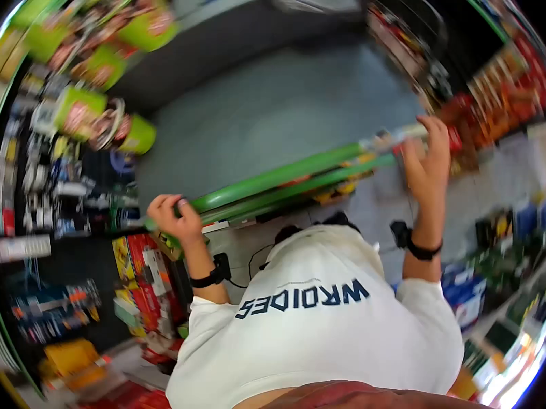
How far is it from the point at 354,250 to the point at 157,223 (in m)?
0.420

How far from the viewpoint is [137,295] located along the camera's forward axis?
1157 mm

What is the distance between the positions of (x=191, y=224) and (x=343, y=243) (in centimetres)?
33.7

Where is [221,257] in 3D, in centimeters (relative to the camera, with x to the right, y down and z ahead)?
(-12.9, 13.5, 50.7)

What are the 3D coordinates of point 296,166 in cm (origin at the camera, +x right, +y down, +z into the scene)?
(4.7, -7.6, 40.9)

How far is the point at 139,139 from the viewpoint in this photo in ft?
1.290

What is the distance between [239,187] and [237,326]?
262mm

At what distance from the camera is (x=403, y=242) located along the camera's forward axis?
36.5cm

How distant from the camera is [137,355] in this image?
1020 mm

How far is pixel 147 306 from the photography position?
115.9 centimetres

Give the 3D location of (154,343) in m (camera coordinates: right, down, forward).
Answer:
(-0.880, 1.060, 1.134)

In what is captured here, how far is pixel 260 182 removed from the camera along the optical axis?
0.416m

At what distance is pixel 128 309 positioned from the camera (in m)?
1.051

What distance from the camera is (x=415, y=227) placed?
33.0cm

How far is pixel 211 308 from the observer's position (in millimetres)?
399
